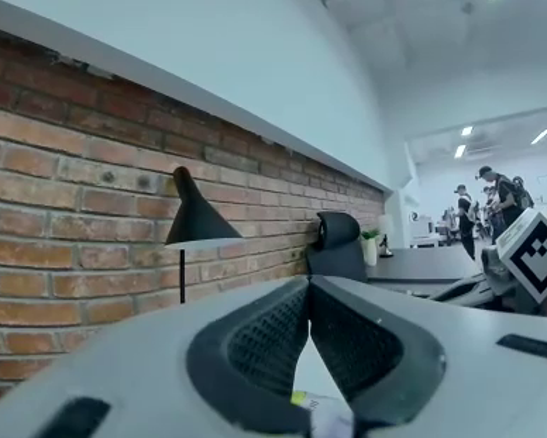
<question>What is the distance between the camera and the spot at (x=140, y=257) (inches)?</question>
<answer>19 in.</answer>
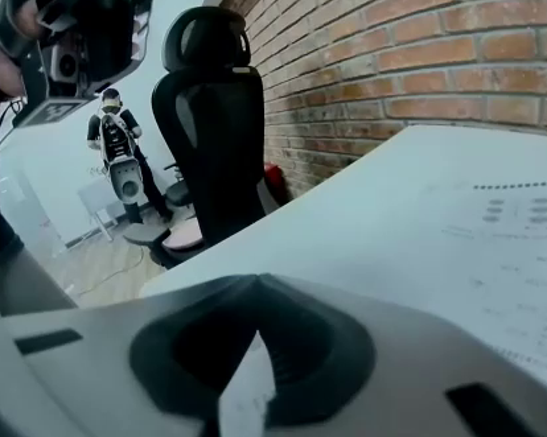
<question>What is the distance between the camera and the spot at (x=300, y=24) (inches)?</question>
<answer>18 in.</answer>
